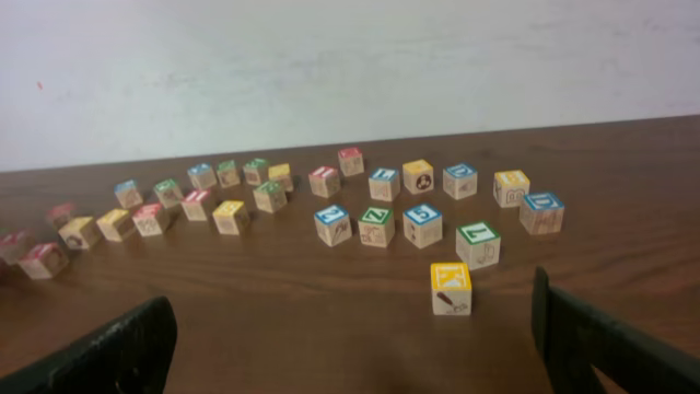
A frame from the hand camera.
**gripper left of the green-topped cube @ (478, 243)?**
Yes.

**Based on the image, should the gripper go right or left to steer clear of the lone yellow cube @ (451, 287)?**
Left.

